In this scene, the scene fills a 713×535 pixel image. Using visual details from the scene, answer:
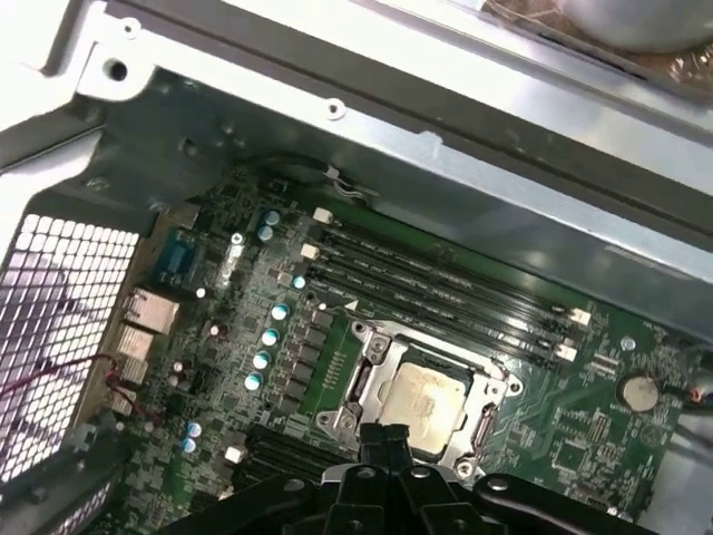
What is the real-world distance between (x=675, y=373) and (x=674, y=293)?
112mm

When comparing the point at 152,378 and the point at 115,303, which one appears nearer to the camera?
the point at 115,303

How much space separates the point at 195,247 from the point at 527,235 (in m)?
0.172

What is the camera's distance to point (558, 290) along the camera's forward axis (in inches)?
9.76

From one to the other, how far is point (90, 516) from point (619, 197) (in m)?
0.269

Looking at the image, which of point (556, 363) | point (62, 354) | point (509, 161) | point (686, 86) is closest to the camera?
point (509, 161)

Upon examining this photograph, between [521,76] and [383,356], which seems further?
[521,76]

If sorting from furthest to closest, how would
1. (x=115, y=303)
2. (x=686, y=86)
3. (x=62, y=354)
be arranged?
(x=686, y=86), (x=115, y=303), (x=62, y=354)

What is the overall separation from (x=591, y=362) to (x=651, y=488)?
0.302ft

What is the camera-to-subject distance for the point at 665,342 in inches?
9.87

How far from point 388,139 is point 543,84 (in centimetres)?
22.3

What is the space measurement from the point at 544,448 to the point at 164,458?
0.216 metres

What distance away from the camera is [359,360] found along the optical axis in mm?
243

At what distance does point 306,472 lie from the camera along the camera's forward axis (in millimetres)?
244

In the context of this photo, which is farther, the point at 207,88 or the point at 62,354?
the point at 62,354

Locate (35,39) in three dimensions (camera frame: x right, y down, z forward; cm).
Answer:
(-7.2, -5.2, 9.8)

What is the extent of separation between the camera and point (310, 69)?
0.099 meters

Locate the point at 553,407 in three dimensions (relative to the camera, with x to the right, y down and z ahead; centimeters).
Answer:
(11.4, 7.7, 25.0)

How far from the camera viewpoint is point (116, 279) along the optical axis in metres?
0.205

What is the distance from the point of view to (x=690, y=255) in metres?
0.101

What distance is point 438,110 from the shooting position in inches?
3.89

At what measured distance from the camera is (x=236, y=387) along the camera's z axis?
0.814 ft

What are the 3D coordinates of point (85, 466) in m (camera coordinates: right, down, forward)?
(-0.137, 0.099, 0.223)
